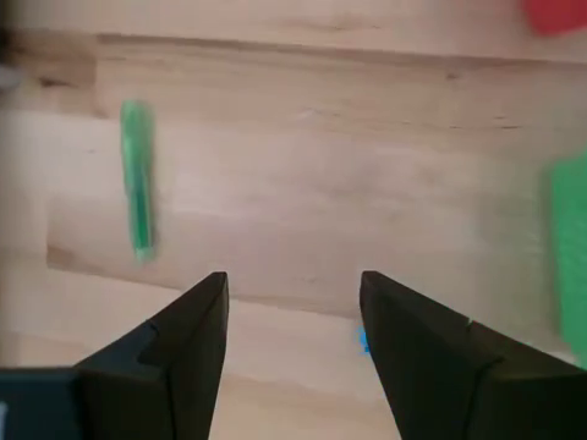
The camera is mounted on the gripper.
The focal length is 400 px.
**Question:** What planar nudge makes the fingers point straight at the green marker at (137, 115)? [cm]
**Answer:** left by 8.0, up by 3.7

